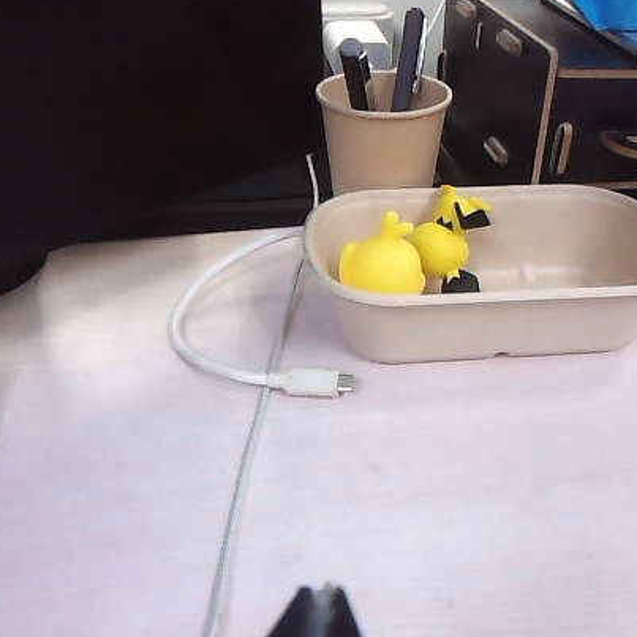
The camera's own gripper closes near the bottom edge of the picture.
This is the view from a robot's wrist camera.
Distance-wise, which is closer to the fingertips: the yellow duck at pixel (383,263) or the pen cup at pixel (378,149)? the yellow duck
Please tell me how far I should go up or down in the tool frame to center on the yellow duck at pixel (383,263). down by 56 mm
